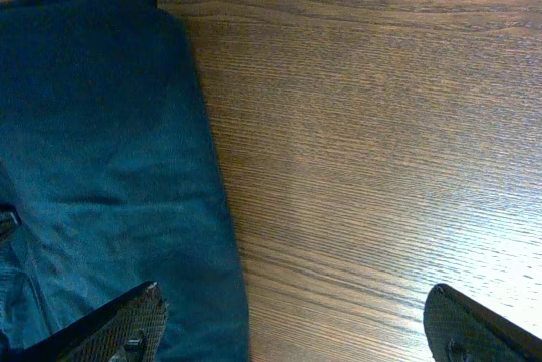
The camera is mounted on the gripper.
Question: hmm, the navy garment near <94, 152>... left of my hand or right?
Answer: left

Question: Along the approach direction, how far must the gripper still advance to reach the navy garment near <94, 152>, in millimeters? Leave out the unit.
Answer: 110

